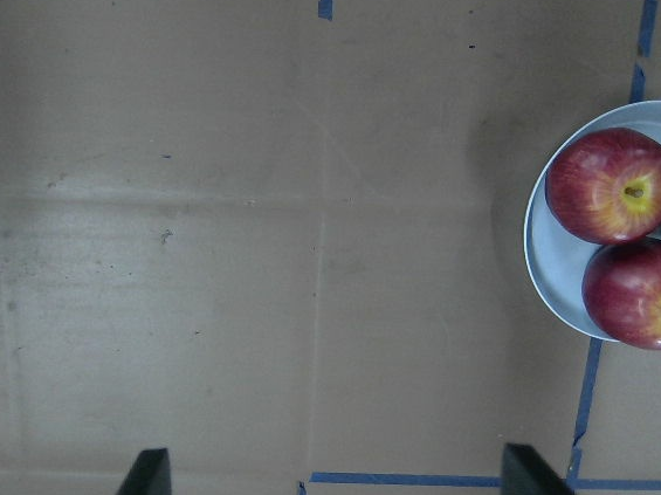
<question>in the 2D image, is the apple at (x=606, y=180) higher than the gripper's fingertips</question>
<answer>yes</answer>
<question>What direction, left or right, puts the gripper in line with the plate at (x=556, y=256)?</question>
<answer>right</answer>
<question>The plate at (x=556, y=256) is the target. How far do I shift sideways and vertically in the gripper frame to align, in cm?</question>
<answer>19.2 cm right and 3.6 cm up</answer>
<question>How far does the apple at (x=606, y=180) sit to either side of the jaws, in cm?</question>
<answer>18.9 cm right</answer>
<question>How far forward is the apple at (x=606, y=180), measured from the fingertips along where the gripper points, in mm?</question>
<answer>202 mm</answer>
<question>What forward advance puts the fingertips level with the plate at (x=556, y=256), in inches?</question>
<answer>10.7 in</answer>
